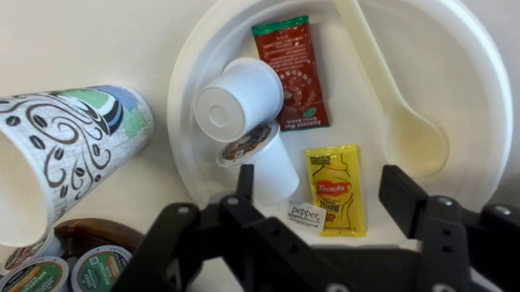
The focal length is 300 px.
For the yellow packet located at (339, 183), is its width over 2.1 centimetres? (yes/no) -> Yes.
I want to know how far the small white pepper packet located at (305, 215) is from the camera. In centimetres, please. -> 24.6 centimetres.
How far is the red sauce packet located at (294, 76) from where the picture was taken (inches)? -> 7.9 inches.
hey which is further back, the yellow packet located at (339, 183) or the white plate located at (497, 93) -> The yellow packet.
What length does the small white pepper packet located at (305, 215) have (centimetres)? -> 3.2 centimetres.
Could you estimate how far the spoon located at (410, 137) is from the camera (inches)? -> 7.9 inches.
